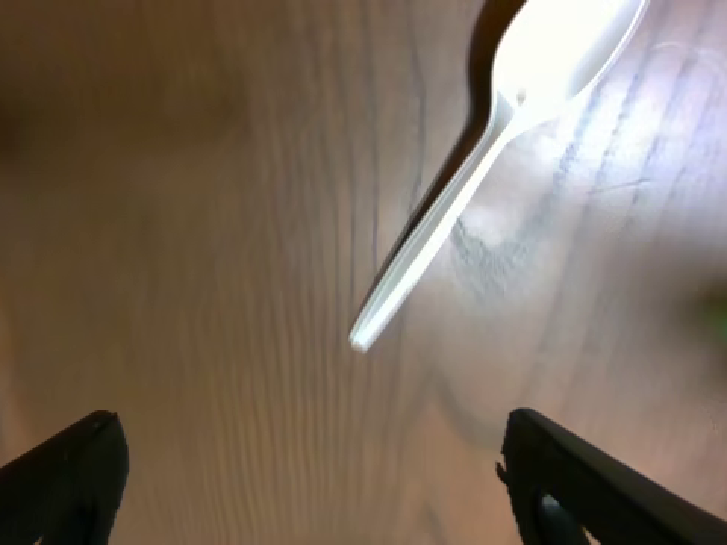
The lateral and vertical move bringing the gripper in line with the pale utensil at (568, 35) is 87 millimeters right and 75 millimeters up.
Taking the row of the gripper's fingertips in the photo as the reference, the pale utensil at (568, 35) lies above it.
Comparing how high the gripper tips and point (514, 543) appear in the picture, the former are higher.
